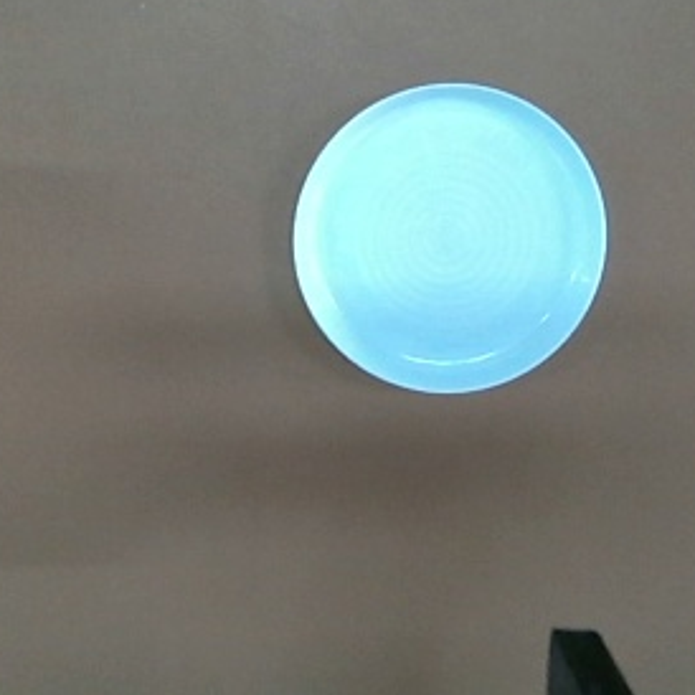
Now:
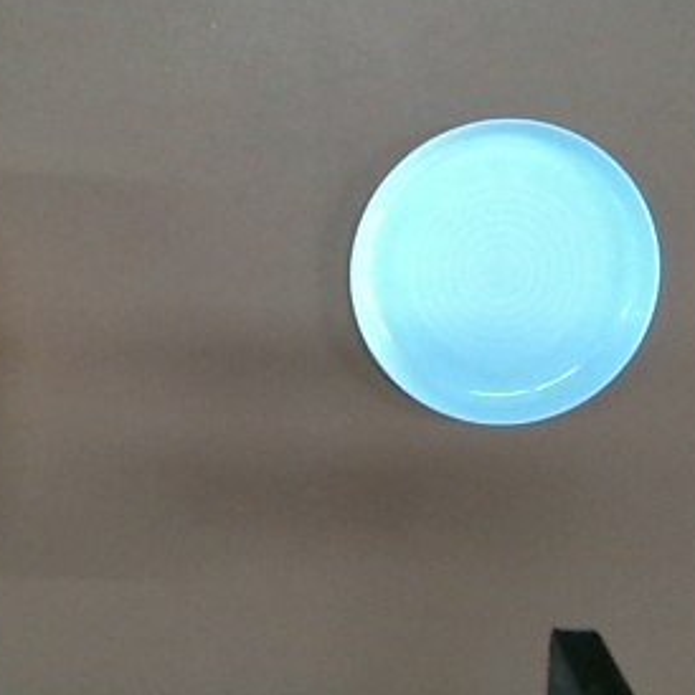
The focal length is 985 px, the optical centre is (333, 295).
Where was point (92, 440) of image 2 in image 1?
[50, 428]
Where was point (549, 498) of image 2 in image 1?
[509, 464]
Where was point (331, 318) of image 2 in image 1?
[278, 294]
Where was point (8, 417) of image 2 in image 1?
out of view
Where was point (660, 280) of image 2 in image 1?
[608, 239]
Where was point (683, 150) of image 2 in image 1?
[625, 106]
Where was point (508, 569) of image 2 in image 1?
[473, 536]
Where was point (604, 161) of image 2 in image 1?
[544, 121]
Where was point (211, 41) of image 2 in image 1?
[141, 22]
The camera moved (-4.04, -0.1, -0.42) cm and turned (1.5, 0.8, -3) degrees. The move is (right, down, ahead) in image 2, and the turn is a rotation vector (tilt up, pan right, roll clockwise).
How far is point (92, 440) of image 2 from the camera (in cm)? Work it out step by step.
In image 1: (50, 428)
Lens distortion: small
Without the rotation = (50, 428) rotated by (-1.5, -0.8, 3) degrees = (27, 439)
Disparity in x = 27 - 92 = -65 px
Pixels from centre = 27 - 333 = -306 px
Depth = (focal length · move right - pixels from centre · move ahead) / disparity = (985 · (-4.04) - (-306) · (-0.42)) / (-65) = (-3979.4 - 128.52) / (-65) = -4107.92 / (-65) = 63.2 cm
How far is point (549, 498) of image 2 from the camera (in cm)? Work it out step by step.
In image 1: (509, 464)
Lens distortion: small
Without the rotation = (509, 464) rotated by (-1.5, -0.8, 3) degrees = (486, 499)
Disparity in x = 486 - 549 = -63 px
Pixels from centre = 486 - 333 = 153 px
Depth = (focal length · move right - pixels from centre · move ahead) / disparity = (985 · (-4.04) - 153 · (-0.42)) / (-63) = (-3979.4 - (-64.26)) / (-63) = -3915.14 / (-63) = 62.1 cm
